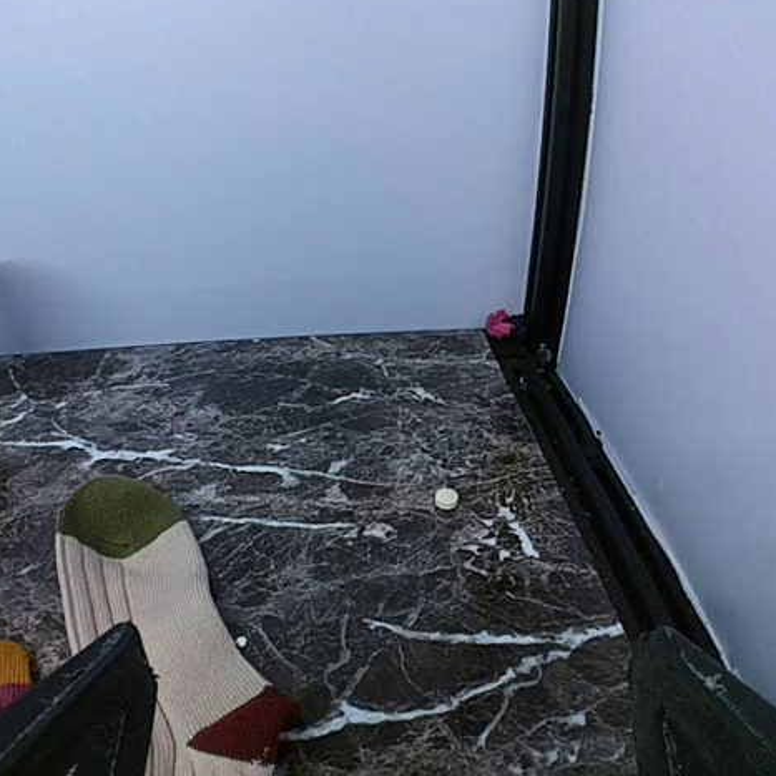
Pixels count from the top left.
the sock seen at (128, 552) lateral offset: Left: 134 mm.
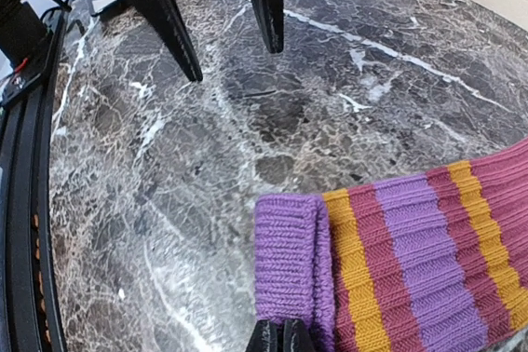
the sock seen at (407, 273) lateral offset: Right: 42 mm.
